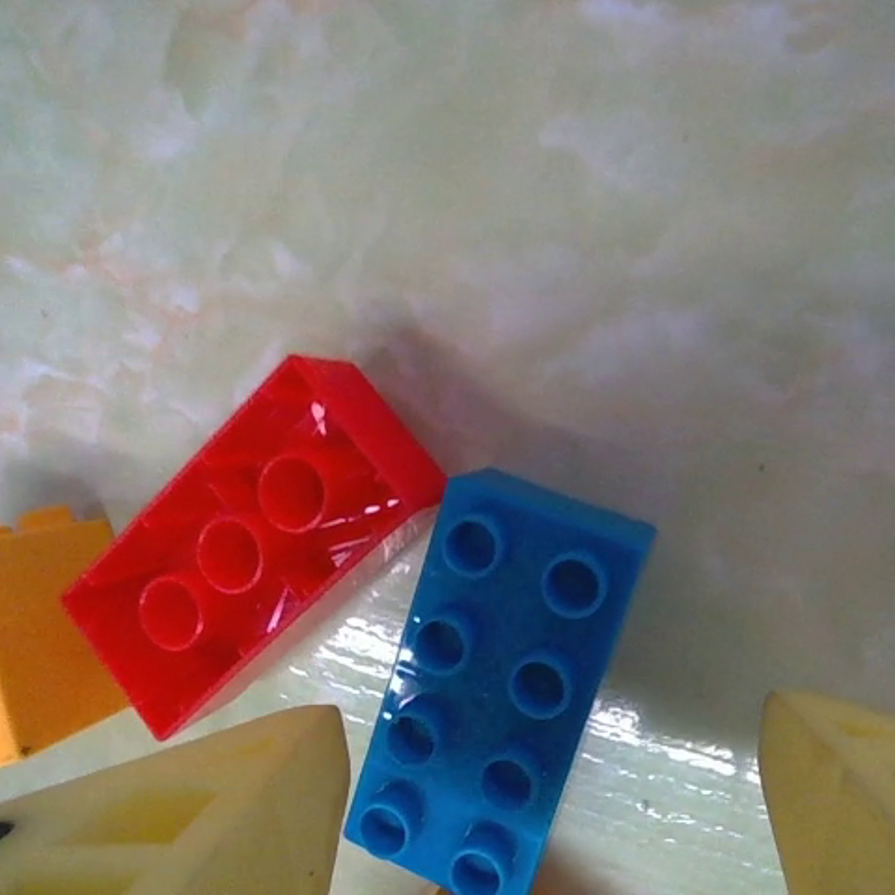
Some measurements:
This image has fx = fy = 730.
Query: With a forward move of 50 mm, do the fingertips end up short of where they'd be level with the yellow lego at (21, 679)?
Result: No
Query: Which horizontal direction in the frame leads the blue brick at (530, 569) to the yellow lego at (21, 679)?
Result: Left
